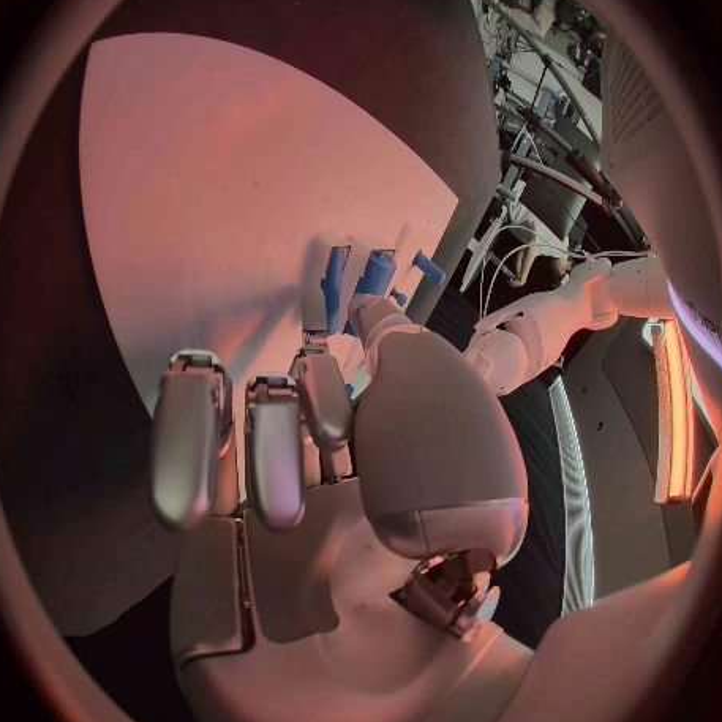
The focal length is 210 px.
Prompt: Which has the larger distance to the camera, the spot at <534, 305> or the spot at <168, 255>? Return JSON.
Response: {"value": "spot at <534, 305>"}

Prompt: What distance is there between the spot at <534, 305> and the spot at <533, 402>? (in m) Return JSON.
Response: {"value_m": 2.341}

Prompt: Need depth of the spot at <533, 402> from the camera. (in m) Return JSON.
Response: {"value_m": 1.923}

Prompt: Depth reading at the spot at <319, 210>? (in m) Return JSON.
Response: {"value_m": 0.109}

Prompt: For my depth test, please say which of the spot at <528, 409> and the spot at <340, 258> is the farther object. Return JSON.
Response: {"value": "spot at <528, 409>"}

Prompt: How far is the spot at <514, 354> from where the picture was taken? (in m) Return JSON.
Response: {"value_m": 0.287}

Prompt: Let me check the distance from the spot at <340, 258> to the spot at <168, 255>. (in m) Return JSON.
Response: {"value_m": 0.094}

